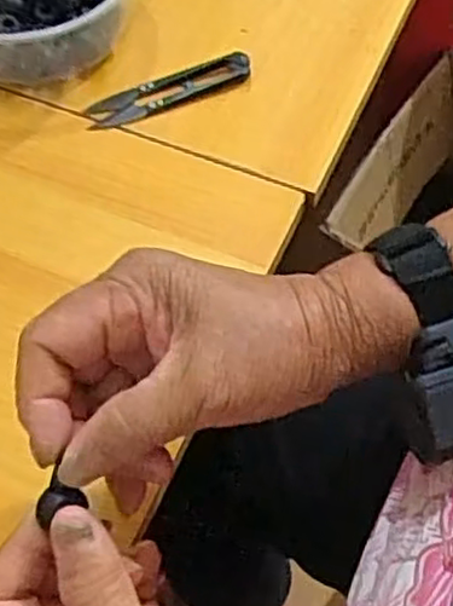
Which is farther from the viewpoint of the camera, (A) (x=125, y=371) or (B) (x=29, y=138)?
(B) (x=29, y=138)

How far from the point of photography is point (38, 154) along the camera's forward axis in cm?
48.0

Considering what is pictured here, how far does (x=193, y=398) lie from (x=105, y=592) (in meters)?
0.070

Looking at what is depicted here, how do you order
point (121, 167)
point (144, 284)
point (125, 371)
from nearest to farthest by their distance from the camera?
point (144, 284)
point (125, 371)
point (121, 167)

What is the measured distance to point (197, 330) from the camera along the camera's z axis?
285 mm

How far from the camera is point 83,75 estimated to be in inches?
19.68

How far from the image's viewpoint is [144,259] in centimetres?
29.5

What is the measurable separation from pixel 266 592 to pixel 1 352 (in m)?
0.325

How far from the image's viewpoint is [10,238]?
45.0 centimetres

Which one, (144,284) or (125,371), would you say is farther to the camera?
(125,371)

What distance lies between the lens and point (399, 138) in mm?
878

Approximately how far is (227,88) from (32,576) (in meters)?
0.311

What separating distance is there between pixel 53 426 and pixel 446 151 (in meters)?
0.787

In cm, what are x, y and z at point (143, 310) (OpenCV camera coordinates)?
(-2.9, 0.3, 29.0)

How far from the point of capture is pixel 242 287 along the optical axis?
0.297 meters

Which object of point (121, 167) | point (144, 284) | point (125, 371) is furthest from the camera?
point (121, 167)

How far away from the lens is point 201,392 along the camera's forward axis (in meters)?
0.278

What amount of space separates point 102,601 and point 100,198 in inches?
9.74

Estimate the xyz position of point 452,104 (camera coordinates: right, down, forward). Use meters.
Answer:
(0.265, -0.232, 0.942)

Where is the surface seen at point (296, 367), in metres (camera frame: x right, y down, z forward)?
(0.025, 0.023, 0.291)

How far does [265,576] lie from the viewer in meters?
0.633

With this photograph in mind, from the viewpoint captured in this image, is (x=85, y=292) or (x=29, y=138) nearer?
(x=85, y=292)
